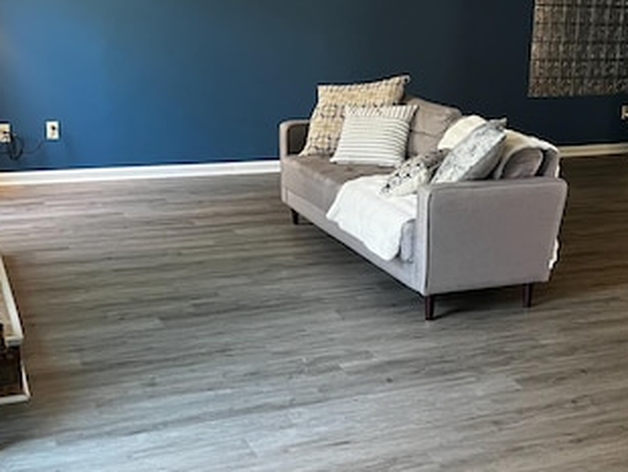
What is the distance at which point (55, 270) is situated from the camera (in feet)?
16.0

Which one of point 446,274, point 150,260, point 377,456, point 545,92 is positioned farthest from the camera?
point 545,92

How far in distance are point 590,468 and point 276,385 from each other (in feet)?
3.98

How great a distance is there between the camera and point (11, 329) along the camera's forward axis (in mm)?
3462

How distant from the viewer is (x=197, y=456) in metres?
3.04

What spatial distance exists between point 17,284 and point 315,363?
1.70 metres

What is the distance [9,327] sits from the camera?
3466 millimetres

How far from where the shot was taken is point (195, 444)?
3123mm

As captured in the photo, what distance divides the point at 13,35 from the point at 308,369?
381 cm

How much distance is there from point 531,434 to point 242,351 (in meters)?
1.27

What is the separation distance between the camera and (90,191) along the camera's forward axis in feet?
21.3

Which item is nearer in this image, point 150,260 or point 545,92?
point 150,260

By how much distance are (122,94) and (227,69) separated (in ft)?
2.51

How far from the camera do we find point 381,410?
334cm

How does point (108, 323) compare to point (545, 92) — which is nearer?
point (108, 323)

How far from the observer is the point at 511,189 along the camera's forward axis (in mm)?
4126

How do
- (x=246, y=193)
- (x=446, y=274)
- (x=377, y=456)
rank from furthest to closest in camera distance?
(x=246, y=193)
(x=446, y=274)
(x=377, y=456)

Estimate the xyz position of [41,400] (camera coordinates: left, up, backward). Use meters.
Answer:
(0.95, -0.58, -3.46)

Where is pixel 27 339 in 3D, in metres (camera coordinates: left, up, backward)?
(1.16, -0.42, -4.01)

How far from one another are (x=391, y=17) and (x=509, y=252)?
3528 mm

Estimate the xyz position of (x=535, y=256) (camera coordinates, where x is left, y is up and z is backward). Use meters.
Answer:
(-1.04, -0.10, -4.28)

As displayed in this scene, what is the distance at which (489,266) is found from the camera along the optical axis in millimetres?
4213

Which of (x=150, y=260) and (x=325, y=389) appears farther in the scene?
(x=150, y=260)
